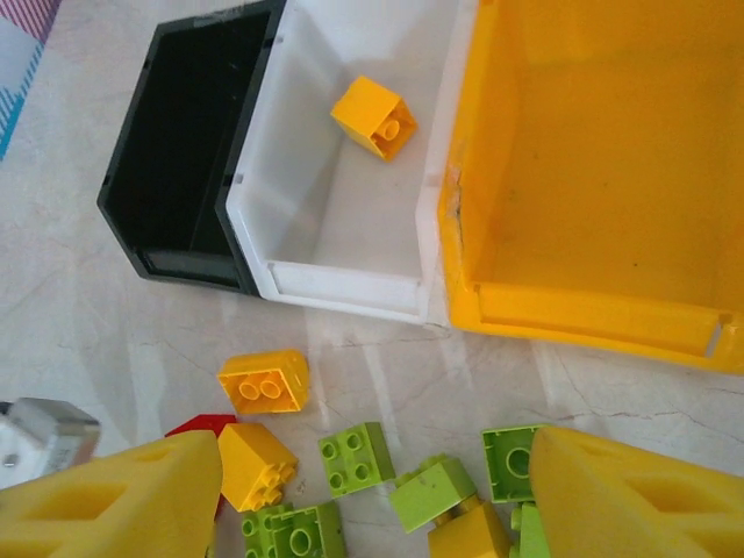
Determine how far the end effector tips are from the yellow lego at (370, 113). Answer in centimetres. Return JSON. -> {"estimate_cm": 23.1}
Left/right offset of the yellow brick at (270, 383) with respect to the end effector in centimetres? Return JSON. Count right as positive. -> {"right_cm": -6.0}
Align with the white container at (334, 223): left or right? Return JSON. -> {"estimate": "left"}
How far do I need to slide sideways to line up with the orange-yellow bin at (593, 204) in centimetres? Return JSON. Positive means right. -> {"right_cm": 11.6}
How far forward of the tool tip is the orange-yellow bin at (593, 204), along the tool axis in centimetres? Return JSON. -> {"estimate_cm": 16.3}
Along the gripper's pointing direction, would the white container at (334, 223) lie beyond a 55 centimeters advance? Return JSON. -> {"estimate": false}
